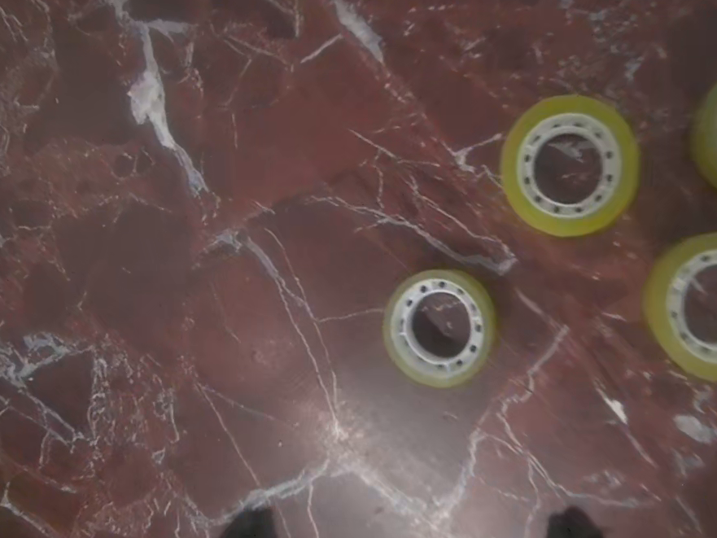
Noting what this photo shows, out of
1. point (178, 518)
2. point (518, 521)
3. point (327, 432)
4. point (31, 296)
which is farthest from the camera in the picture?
point (31, 296)

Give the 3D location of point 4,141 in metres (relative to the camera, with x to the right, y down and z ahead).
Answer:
(-0.191, -0.066, 0.313)

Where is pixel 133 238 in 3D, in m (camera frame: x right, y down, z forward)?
(-0.110, -0.015, 0.284)

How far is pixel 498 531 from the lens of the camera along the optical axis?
22.3 cm

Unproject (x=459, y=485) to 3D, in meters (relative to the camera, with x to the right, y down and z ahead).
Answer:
(0.042, 0.082, 0.229)

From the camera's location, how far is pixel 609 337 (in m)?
0.204

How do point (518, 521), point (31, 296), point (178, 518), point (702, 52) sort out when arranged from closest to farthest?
point (702, 52)
point (518, 521)
point (178, 518)
point (31, 296)

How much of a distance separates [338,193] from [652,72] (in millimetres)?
134

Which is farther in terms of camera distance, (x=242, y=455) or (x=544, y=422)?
(x=242, y=455)

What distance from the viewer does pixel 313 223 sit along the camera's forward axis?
0.248 meters

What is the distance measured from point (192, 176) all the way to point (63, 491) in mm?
167

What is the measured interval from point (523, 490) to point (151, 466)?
177mm

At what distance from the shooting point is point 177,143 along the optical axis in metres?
0.272

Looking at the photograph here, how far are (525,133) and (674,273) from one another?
68 millimetres

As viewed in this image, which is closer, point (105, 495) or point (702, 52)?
point (702, 52)

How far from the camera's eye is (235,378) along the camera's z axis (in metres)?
0.265

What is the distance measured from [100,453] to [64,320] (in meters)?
0.066

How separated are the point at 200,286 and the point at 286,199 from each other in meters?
0.059

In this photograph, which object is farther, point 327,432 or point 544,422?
point 327,432

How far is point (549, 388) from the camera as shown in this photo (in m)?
0.213

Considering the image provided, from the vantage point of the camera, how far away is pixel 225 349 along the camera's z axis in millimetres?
266

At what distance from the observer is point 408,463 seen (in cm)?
23.6

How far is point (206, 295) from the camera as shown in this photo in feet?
0.884
